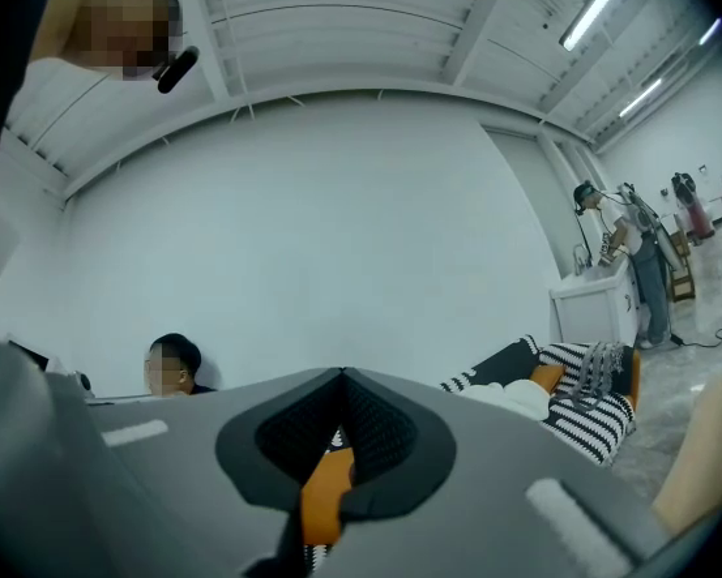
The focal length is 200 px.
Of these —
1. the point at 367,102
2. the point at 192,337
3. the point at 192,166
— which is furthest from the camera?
the point at 367,102

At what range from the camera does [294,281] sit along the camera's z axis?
2.968 feet

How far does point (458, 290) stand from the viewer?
102.4 centimetres

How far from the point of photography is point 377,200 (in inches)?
40.67

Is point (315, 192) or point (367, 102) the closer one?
point (315, 192)

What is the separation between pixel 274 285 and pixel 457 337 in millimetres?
957

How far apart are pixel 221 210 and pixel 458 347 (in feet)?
4.87

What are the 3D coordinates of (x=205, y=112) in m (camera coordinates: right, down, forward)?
(-1.060, -1.213, 0.815)

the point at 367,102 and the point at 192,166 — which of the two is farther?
the point at 367,102

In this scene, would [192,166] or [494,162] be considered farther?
[494,162]

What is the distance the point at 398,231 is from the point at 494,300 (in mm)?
685

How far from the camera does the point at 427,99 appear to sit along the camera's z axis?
1.29m

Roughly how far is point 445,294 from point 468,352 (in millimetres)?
336

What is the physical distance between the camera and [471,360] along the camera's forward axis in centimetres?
97.5

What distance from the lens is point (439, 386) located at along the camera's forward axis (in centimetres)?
90.0

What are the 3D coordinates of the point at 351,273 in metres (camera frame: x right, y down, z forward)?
(-0.044, -0.075, 0.950)

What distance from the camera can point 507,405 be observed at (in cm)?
64.5

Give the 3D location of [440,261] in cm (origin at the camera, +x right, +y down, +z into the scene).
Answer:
(43.1, -14.3, 103.2)

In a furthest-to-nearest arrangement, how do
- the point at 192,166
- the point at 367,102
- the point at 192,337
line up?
the point at 367,102
the point at 192,166
the point at 192,337

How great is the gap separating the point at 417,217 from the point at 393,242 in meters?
0.22

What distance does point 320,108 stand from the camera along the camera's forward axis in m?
1.09

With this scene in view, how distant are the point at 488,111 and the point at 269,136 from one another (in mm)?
2203

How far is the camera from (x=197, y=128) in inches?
36.76
